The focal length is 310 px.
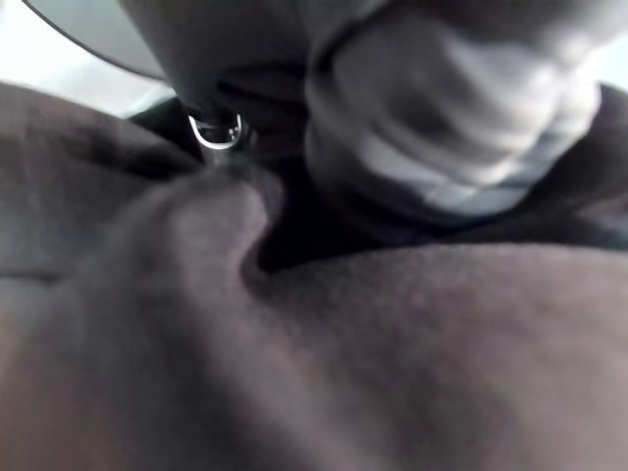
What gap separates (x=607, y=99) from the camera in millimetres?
81

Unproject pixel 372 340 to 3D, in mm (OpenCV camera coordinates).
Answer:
(10, 17, 61)

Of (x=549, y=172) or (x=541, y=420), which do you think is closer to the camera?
(x=541, y=420)

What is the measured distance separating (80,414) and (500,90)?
9.1cm

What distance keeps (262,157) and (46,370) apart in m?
0.070

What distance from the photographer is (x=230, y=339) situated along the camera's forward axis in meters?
0.062

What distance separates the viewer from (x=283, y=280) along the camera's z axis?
0.073m

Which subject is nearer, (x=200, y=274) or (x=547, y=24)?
(x=547, y=24)

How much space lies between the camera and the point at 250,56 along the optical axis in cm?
6.2

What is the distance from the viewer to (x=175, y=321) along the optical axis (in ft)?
0.212

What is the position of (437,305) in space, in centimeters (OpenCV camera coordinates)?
(2.3, 1.1, 6.2)

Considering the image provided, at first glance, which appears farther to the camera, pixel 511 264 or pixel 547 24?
pixel 511 264

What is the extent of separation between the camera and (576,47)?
4.1cm

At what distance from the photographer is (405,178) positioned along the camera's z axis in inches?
2.40

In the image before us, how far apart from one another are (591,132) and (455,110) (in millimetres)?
44

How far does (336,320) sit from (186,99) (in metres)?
0.066

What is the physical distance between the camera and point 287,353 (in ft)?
0.199

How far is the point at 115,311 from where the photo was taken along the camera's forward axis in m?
0.070

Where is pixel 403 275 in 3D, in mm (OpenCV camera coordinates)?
(18, 5, 67)

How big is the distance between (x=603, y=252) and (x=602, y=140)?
2.7cm

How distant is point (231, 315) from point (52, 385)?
0.037 meters
